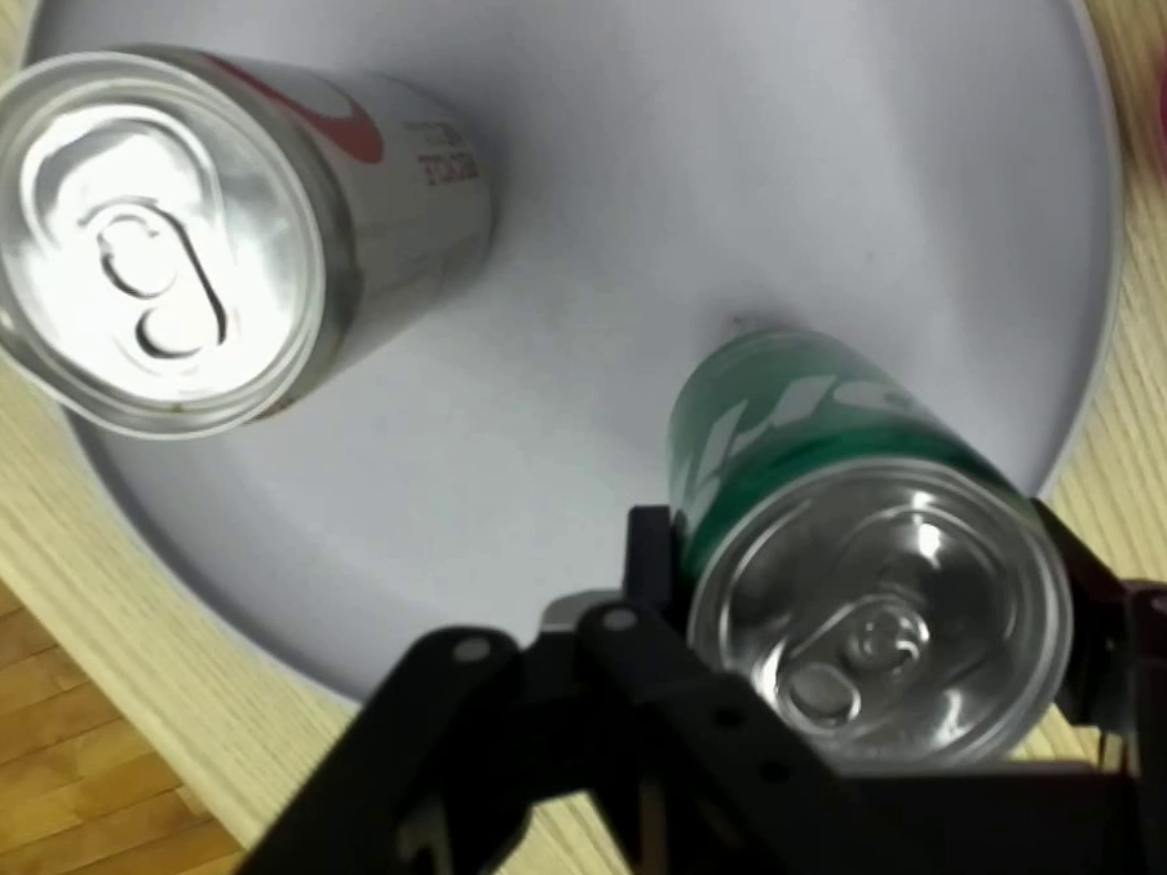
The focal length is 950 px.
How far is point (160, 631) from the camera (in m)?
0.279
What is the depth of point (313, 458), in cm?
25.7
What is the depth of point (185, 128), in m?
0.130
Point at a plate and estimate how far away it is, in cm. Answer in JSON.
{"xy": [813, 163], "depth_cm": 22.9}
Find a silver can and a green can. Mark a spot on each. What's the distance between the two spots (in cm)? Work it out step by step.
Silver can: at (221, 211), depth: about 13.3 cm
Green can: at (870, 564), depth: about 13.7 cm
Difference across the image: about 10.5 cm
Depth difference = 13.7 - 13.3 = 0.4 cm
Straight-line distance = sqrt(difference across the image^2 + depth difference^2) = sqrt(10.5^2 + 0.4^2) = 10.5 cm
